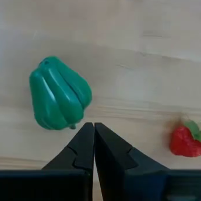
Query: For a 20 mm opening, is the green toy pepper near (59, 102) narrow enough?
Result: No
